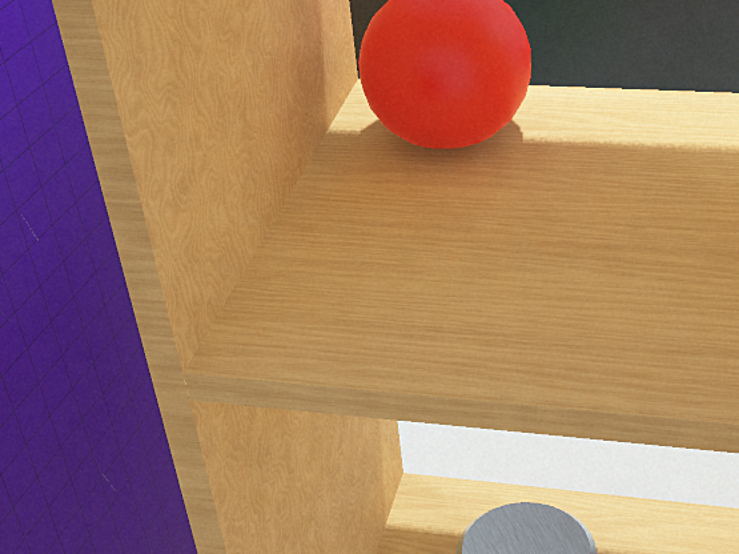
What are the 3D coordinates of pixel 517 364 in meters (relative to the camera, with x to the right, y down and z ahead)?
(0.056, 0.033, 0.461)

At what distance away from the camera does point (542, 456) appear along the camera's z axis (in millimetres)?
863

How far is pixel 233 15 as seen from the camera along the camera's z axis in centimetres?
50.1

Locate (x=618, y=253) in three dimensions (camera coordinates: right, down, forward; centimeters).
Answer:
(10.5, -1.0, 51.4)

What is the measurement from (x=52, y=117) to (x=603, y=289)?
0.608 m

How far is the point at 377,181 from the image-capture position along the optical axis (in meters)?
0.583

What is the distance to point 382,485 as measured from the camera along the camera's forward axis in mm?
792

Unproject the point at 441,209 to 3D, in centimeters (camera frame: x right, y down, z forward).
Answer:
(3.3, -3.1, 55.7)

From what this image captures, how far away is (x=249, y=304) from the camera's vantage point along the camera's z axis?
0.511 metres

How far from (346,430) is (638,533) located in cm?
21.4

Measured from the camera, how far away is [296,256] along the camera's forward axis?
21.13 inches

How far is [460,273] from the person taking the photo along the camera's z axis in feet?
1.685

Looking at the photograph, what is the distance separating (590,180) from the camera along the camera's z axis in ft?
1.853

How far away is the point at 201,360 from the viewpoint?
483 mm

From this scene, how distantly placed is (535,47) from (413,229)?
626 millimetres
